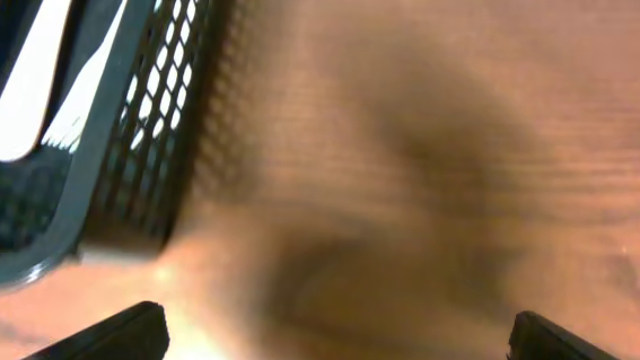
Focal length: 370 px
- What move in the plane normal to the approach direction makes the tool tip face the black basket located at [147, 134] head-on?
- Left 71 mm, up 37 mm.
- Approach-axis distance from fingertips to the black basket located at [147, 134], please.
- 63 mm.
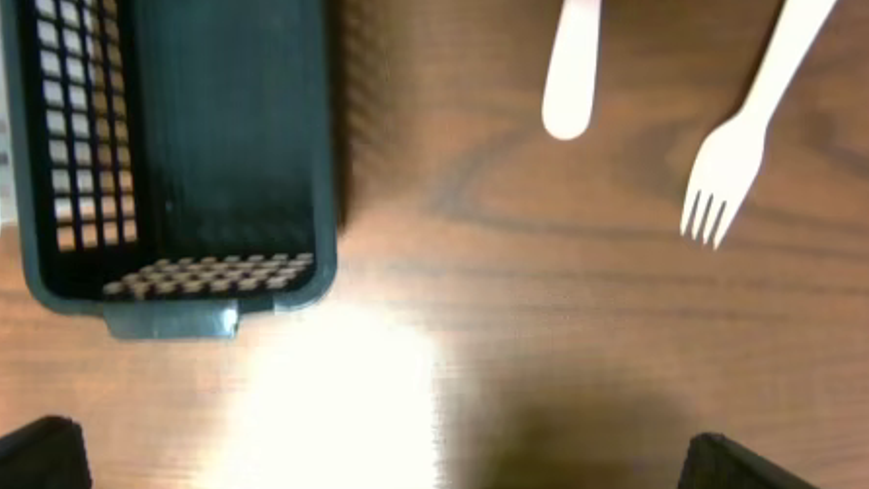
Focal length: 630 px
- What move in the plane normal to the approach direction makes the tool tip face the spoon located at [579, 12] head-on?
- Right 93 mm, up 47 mm.
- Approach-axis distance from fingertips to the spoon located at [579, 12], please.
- 241 mm.
